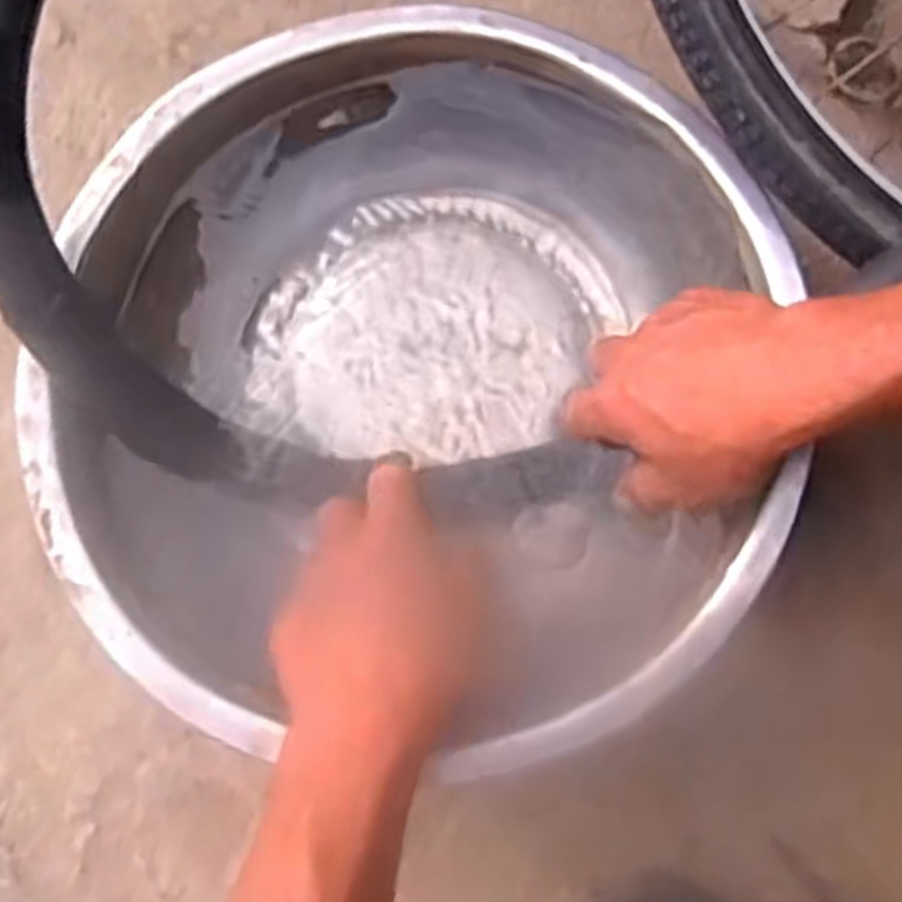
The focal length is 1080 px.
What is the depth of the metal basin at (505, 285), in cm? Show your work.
Edges: (21, 454), (811, 454)
True size ≈ 41.7 cm
Size in pixels = 811 − 21 = 790 px
Depth = focal length × true size ÷ size in pixels = 1080 × 41.7 ÷ 790 = 57.0 cm
